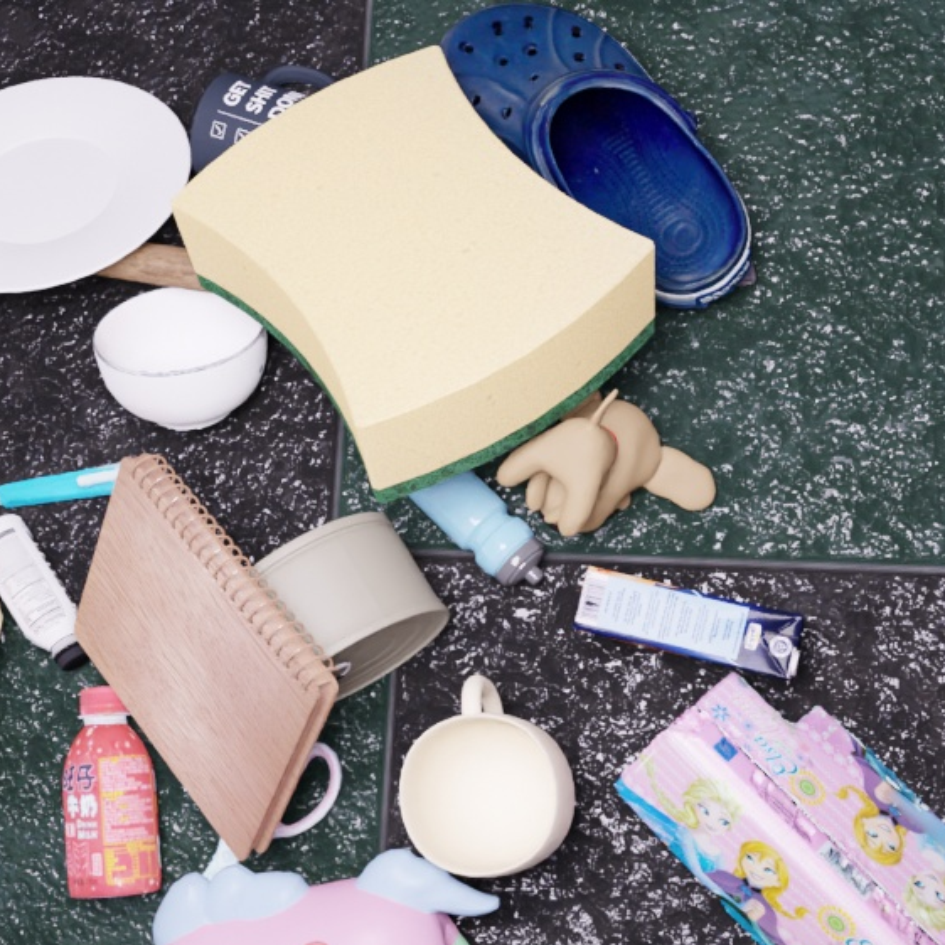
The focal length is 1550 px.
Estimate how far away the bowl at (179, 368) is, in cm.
102.4
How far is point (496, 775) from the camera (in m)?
0.89
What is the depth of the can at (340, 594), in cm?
96.0
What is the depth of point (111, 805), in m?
1.00
